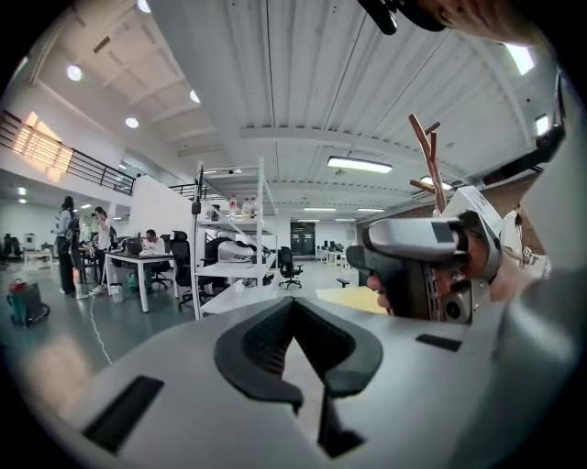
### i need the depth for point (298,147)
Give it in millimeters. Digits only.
2249

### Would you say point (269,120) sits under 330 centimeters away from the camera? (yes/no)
yes

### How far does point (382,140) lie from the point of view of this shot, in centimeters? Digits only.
189.8

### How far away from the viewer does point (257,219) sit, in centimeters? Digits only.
107.6

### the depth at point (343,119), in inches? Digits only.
61.3

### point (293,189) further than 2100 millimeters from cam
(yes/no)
yes

